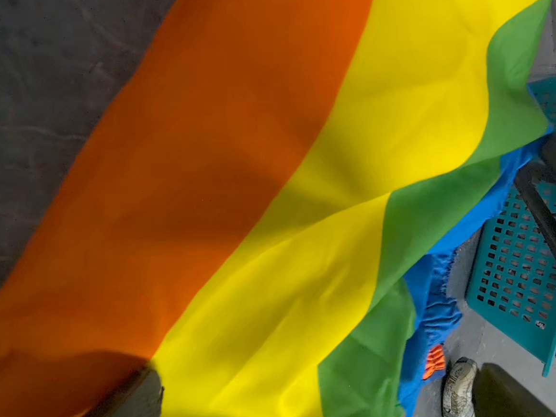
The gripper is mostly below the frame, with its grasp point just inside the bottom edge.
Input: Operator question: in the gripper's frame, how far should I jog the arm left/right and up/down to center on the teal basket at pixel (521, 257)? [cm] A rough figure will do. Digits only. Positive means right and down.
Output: (24, 13)
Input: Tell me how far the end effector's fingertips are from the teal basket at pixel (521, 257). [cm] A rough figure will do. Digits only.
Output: 37
